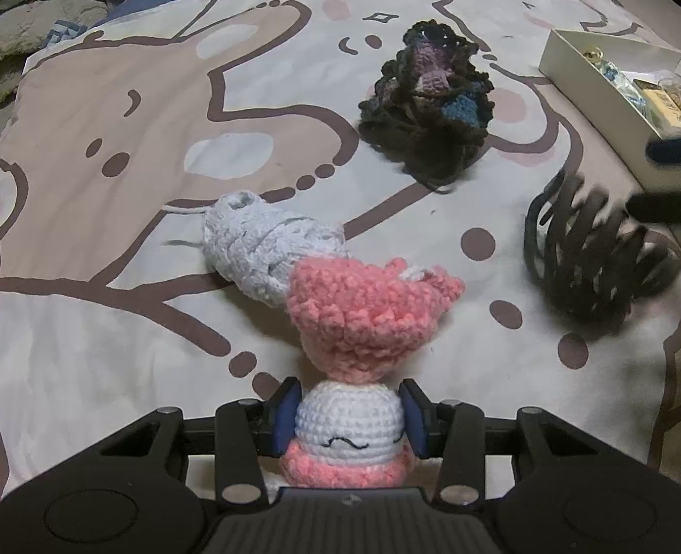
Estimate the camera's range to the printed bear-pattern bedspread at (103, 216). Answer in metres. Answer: approximately 0.217 m
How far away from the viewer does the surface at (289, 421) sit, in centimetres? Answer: approximately 11.8 cm
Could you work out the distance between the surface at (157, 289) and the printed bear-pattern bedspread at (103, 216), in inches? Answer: approximately 3.3 in
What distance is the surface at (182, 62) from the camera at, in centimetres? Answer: approximately 29.1 cm
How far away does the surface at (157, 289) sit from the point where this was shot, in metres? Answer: approximately 0.191 m
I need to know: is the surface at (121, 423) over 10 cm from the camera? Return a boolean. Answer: true
